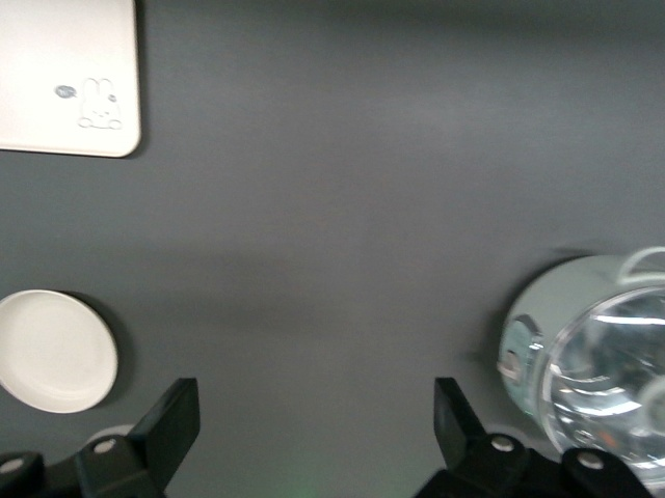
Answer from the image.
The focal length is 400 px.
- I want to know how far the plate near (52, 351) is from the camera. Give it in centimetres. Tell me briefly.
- That's 61.1 cm.
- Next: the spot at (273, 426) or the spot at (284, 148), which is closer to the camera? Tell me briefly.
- Looks like the spot at (284, 148).
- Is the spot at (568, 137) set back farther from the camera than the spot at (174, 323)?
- no
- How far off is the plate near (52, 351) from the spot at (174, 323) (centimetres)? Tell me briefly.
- Around 20.2 cm, point to point.
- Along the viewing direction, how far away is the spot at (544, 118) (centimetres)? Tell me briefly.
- Roughly 49.5 cm from the viewpoint.
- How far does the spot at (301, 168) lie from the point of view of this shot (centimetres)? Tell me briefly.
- I'd estimate 52.8 cm.
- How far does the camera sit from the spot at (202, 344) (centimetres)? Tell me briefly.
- It's about 59.8 cm away.
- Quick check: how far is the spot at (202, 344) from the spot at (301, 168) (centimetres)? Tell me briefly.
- approx 30.1 cm
